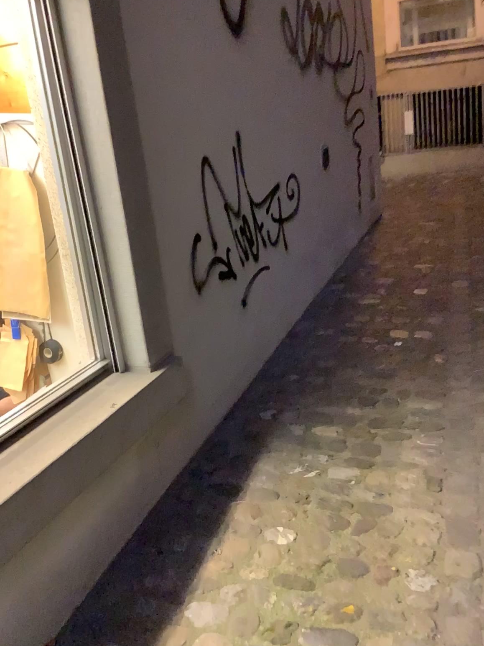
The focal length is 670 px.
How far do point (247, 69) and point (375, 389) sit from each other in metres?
1.41

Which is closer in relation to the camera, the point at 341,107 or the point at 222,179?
the point at 222,179

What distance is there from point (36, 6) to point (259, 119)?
130 cm

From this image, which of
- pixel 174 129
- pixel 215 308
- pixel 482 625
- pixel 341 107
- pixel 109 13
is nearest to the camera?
pixel 482 625

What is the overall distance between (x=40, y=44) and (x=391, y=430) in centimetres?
164

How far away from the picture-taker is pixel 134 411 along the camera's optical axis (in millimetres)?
1888

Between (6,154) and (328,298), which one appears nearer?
(6,154)

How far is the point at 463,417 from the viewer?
232 cm

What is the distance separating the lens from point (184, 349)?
7.45ft

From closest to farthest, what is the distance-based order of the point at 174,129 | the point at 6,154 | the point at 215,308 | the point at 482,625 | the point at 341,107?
the point at 482,625
the point at 6,154
the point at 174,129
the point at 215,308
the point at 341,107

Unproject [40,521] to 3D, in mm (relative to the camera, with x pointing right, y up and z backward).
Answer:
(-469, -460, -1572)

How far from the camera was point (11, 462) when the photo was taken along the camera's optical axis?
61.9 inches

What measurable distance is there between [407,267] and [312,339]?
1.10 m

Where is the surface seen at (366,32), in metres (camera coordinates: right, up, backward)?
(0.91, 2.13, -4.78)

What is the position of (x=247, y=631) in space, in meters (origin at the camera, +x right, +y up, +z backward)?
(0.01, -0.72, -1.60)

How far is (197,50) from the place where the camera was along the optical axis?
7.56ft

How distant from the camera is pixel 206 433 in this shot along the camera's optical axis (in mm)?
2420

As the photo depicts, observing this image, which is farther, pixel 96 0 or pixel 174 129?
pixel 174 129

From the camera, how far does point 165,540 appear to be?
1917 mm

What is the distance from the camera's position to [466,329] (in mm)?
2963

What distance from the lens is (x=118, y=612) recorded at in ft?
5.57

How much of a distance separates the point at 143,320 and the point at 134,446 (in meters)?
0.37

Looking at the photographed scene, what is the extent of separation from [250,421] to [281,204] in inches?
45.1
